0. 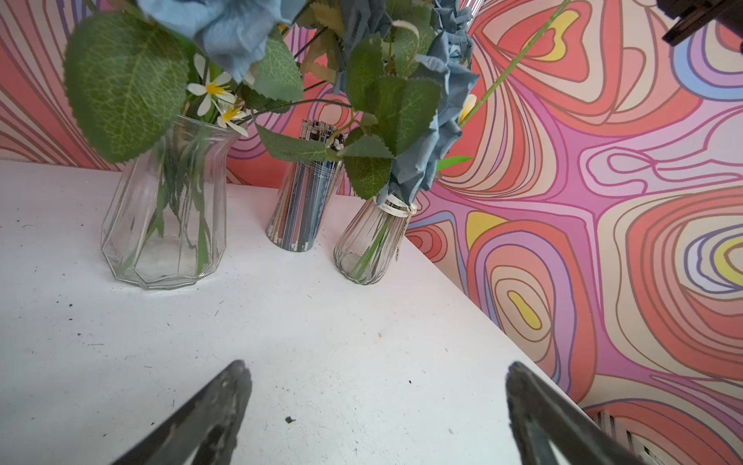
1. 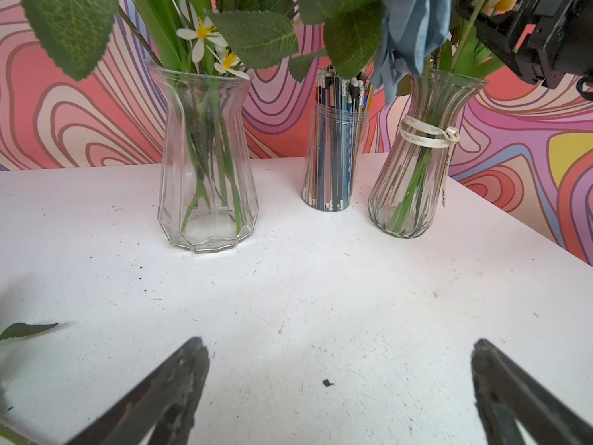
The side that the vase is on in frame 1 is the right.
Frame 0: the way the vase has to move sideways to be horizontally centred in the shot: right.
